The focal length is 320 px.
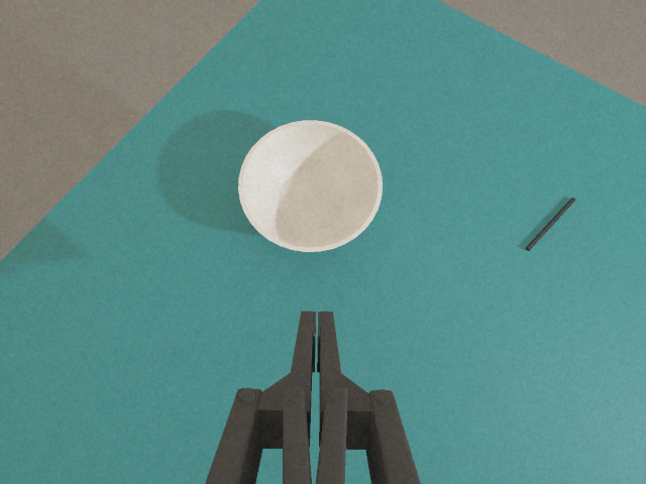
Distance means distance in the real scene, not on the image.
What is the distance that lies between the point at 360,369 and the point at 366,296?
0.164 ft

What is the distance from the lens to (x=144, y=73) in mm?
1396

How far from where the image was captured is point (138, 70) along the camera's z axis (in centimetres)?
139.9

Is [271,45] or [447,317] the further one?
[271,45]

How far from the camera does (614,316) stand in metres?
0.234

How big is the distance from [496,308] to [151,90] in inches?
62.62

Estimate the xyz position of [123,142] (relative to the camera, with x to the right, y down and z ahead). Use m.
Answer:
(-0.164, -0.082, 0.263)

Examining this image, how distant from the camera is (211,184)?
0.255m

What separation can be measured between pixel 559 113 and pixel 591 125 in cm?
2.9

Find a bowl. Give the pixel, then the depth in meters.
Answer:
(310, 186), 0.252 meters

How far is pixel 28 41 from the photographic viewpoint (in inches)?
56.18

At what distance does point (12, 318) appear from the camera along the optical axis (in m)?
0.224

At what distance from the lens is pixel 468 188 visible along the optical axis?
10.19 inches

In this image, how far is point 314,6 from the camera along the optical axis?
30.7 cm

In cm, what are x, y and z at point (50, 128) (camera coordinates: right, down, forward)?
(-111.6, -46.6, 131.2)

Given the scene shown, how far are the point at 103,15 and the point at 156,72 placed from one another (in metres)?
0.424

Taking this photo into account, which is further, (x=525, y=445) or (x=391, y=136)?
(x=391, y=136)
